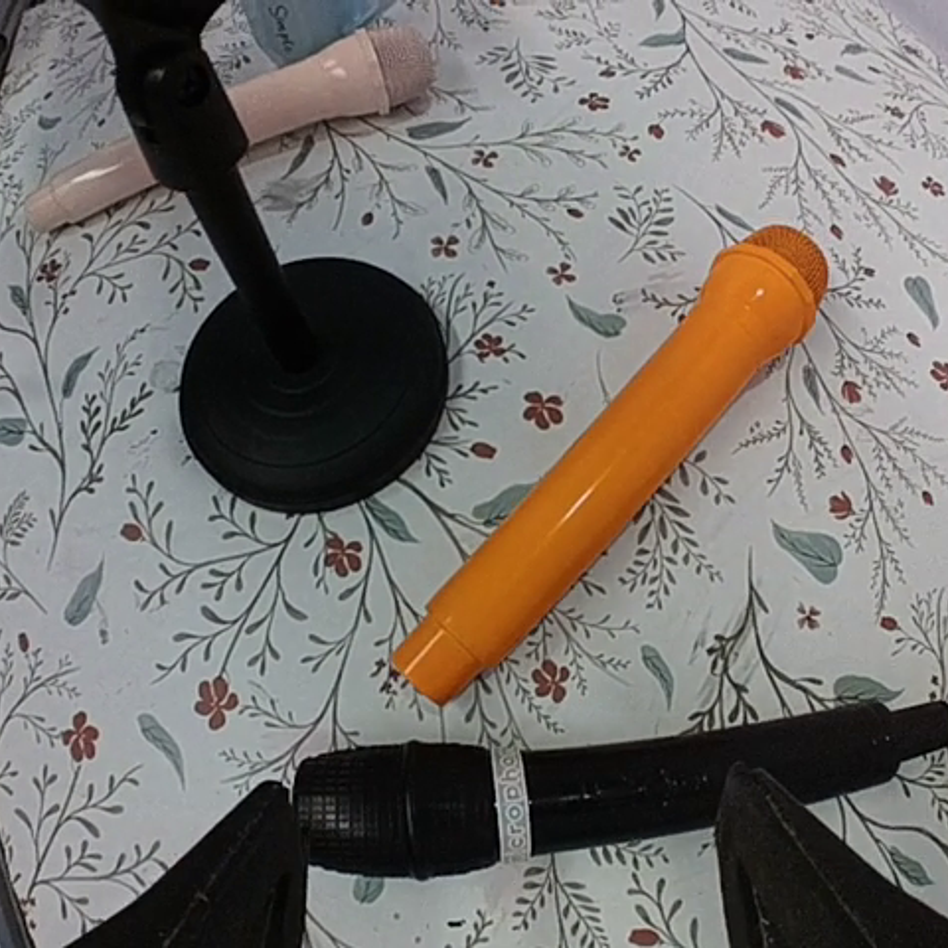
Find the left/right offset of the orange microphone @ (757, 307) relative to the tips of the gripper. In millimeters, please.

Right by 96 mm.

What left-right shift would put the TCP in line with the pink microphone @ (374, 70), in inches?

Left by 2.5 in.

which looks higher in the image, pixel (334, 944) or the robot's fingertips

The robot's fingertips.

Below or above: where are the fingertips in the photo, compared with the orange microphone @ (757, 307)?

Below.

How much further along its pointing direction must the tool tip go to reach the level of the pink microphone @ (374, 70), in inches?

~11.2 in.

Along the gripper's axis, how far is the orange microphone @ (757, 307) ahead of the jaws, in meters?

~0.178 m.

